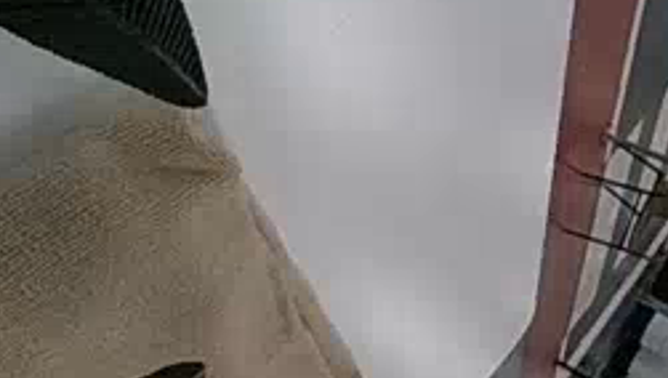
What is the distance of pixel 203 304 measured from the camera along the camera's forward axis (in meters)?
0.314

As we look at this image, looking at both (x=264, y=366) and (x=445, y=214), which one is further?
(x=445, y=214)

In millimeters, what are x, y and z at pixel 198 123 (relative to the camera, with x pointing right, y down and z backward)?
(-60, -29, -276)

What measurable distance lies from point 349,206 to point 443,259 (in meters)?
0.179

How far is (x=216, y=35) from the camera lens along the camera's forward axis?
10.82 inches

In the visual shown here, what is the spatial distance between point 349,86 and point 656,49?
148.71 inches

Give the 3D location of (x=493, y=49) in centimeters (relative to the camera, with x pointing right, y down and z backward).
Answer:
(12.6, -11.0, -44.9)

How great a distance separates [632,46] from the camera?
3.116 meters

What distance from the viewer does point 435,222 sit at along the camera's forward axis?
49.8 centimetres

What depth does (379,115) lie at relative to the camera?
38.0 cm

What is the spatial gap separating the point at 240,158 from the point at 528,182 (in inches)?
15.78

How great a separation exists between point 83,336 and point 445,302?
39.1 cm

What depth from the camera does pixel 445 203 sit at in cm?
49.7

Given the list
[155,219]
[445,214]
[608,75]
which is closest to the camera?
[155,219]

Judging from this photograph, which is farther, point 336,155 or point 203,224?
point 336,155

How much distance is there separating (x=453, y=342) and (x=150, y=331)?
0.437 metres

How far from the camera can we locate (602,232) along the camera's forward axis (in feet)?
14.328

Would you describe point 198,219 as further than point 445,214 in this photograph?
No

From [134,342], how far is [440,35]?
265 millimetres

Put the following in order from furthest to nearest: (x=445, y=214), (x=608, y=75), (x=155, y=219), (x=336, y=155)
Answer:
1. (x=608, y=75)
2. (x=445, y=214)
3. (x=336, y=155)
4. (x=155, y=219)

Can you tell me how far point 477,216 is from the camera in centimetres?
55.8

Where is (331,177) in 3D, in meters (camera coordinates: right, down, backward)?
(0.000, -0.007, -0.372)

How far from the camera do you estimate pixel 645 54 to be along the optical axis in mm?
3329
